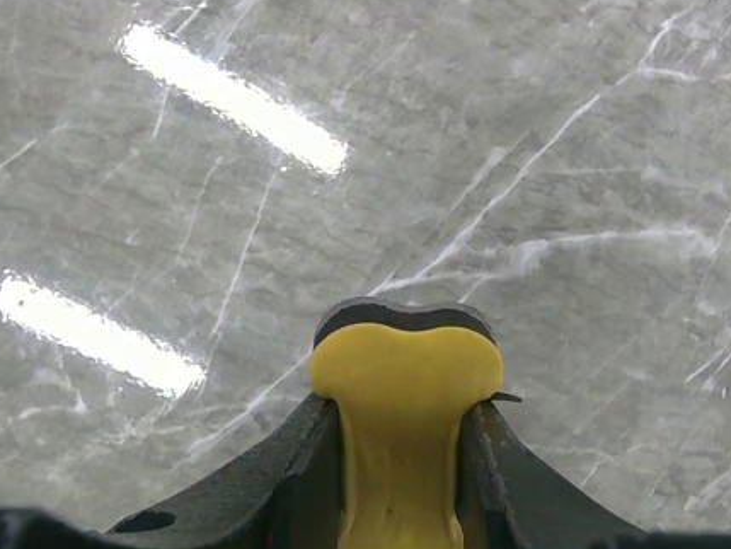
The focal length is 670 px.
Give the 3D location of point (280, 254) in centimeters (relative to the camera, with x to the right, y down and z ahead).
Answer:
(-3.4, -0.8, 27.6)

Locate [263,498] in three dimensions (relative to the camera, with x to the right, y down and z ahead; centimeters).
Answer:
(-1.3, 2.9, 8.5)

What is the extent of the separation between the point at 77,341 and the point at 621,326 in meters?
0.229

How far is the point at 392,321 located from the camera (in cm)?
12.7

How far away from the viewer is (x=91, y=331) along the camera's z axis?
27.0 centimetres

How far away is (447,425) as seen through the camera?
12.8 centimetres

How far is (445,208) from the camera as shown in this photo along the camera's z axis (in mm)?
282

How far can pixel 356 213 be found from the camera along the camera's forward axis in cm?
27.8

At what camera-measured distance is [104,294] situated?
0.885 ft

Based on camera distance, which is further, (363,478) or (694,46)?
(694,46)

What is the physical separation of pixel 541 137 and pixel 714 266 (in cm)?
10.4

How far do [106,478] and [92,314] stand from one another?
6.6 centimetres

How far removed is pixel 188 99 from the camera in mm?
269

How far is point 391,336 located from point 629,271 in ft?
0.667

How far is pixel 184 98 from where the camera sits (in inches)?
10.58

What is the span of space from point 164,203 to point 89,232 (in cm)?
3.0

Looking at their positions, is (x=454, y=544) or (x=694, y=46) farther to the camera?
(x=694, y=46)

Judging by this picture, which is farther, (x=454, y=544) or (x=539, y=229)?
(x=539, y=229)

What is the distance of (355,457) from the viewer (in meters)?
0.132

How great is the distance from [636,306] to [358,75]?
157 mm

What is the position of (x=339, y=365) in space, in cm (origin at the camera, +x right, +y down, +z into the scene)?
(-0.5, 1.7, 12.7)
